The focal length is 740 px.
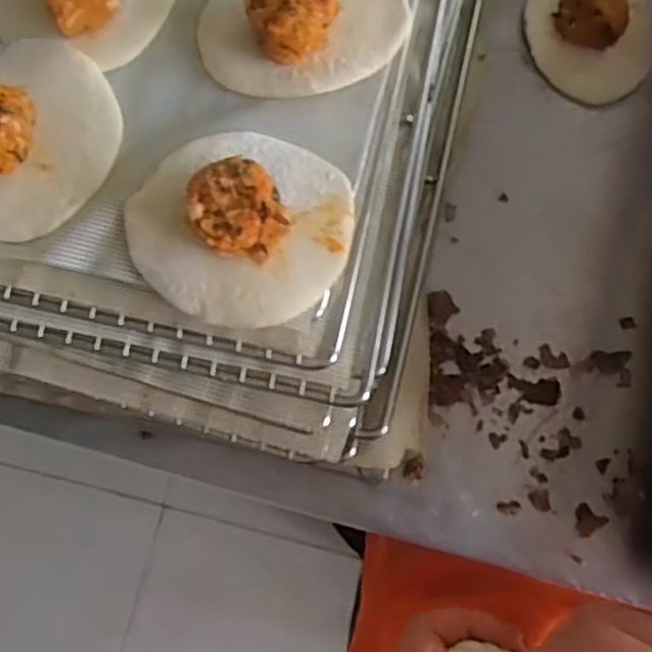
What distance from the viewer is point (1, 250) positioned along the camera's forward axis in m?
0.34

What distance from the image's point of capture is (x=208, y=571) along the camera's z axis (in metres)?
1.18

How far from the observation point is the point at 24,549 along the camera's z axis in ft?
3.96

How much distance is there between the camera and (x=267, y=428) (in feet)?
1.17

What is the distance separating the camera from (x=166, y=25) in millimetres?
363

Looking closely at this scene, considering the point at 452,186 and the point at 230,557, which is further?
the point at 230,557

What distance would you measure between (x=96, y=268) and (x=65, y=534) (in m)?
0.98

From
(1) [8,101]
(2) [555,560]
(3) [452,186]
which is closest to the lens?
(1) [8,101]

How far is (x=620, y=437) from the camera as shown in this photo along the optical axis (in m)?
0.41

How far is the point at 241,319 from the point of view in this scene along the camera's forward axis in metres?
0.33

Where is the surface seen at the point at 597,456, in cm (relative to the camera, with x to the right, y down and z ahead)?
(14.8, 7.1, 41.1)

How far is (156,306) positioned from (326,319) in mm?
78

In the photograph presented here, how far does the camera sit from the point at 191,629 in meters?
1.17

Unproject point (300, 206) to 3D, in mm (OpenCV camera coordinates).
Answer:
(-11, -55, 335)

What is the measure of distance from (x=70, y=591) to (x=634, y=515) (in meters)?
1.02

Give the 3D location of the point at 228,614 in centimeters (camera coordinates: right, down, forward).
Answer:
(-15.1, 44.4, 118.3)

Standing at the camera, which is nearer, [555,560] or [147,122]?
[147,122]

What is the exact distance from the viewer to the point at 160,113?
35.3 cm

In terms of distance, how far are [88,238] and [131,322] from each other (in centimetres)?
4.3

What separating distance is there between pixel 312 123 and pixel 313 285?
80 millimetres

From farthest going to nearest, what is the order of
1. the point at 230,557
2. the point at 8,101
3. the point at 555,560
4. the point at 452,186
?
the point at 230,557
the point at 452,186
the point at 555,560
the point at 8,101

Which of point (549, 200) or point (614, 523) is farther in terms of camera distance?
point (549, 200)

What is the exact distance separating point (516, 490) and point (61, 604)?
99.0 centimetres
